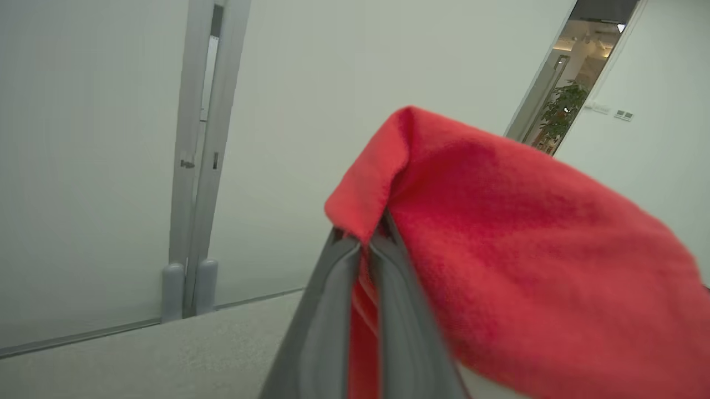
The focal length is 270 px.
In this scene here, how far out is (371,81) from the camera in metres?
0.63

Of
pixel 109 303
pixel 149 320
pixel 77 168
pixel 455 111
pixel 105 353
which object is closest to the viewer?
pixel 105 353

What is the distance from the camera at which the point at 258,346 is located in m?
0.34

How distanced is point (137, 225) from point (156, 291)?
0.603ft

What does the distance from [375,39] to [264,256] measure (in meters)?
0.59

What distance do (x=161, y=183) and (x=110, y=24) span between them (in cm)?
25.8

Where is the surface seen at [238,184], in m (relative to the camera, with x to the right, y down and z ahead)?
(-0.249, -0.012, 0.574)

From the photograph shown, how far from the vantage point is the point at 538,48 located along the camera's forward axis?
2.966ft

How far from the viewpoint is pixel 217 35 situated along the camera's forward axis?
433 millimetres

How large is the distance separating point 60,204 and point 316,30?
1.757 feet

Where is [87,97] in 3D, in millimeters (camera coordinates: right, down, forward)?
(-395, -136, 379)

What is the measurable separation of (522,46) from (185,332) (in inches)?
44.14

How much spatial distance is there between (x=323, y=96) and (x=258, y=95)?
0.14m

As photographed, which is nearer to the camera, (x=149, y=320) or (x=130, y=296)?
(x=130, y=296)

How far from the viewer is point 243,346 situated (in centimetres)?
33.8

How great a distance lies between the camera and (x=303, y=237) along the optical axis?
0.74 meters

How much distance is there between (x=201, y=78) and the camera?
44.7cm

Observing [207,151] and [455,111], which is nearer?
[207,151]

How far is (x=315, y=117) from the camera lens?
59.3 cm

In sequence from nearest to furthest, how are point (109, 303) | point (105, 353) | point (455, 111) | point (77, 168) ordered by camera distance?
point (105, 353)
point (77, 168)
point (109, 303)
point (455, 111)

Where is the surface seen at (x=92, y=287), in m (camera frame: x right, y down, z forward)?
(-0.518, 0.194, 0.506)

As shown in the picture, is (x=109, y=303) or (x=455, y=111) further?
(x=455, y=111)

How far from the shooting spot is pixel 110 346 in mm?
286
